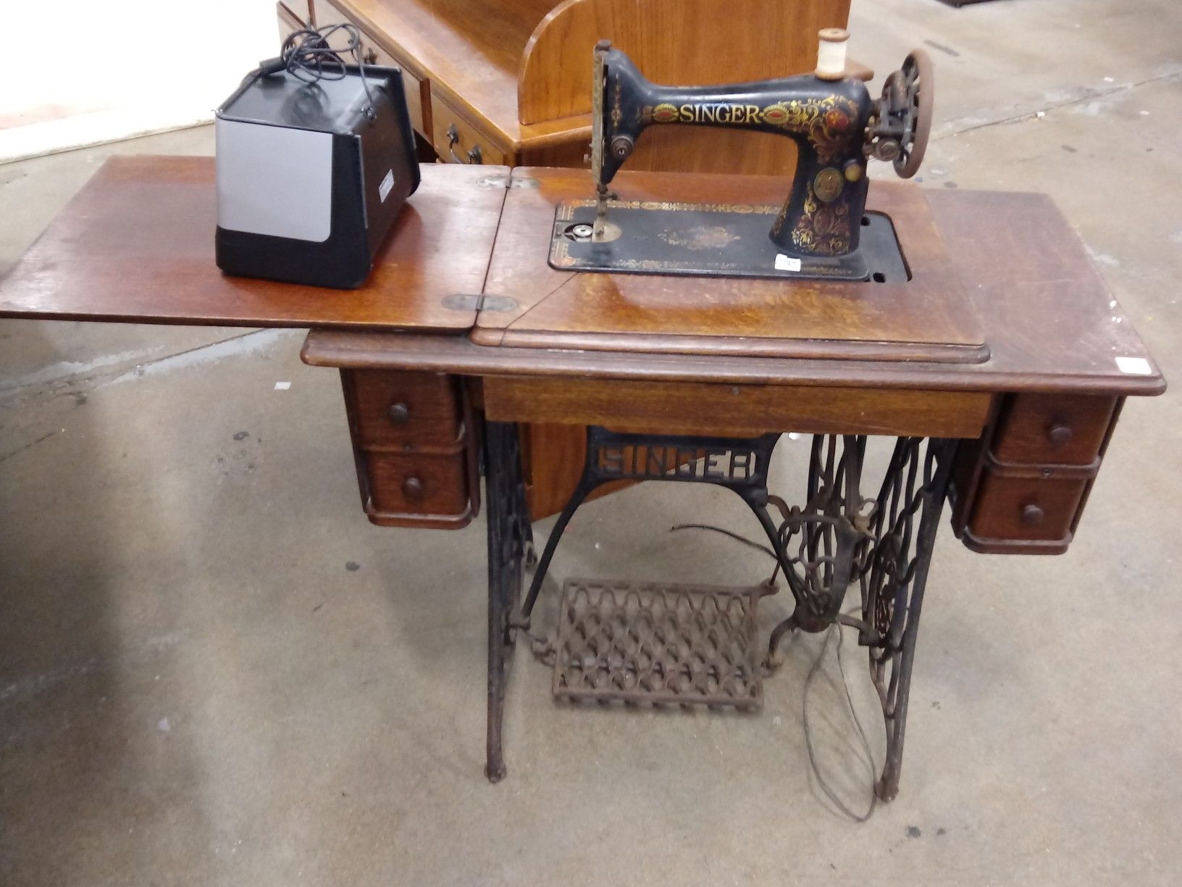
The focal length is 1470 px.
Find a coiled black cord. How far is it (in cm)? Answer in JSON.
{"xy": [321, 58], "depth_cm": 170.7}
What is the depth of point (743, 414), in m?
1.582
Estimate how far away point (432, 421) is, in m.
1.619
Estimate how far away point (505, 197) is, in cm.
177.9
